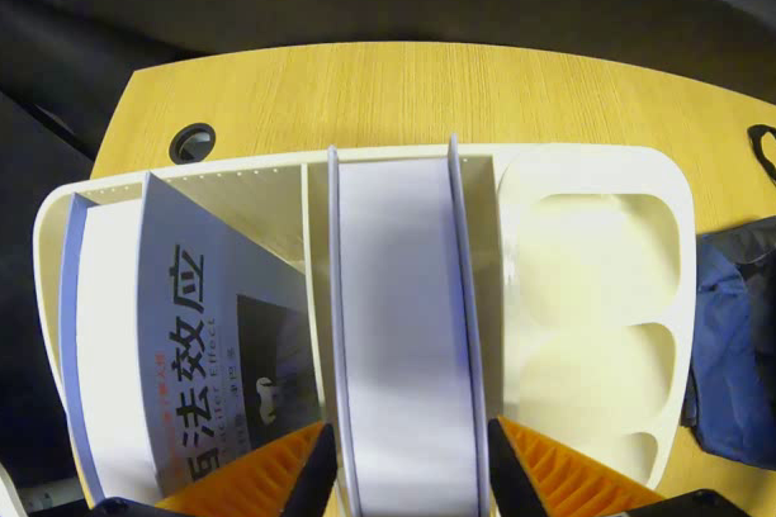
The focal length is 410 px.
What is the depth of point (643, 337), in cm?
17.2
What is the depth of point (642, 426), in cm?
16.9
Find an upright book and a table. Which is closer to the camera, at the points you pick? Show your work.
Upright book: at (408, 369), depth ≈ 11.6 cm
Table: at (393, 90), depth ≈ 39.2 cm
Comparison: 11.6 < 39.2
Answer: upright book
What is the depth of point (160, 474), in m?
0.08
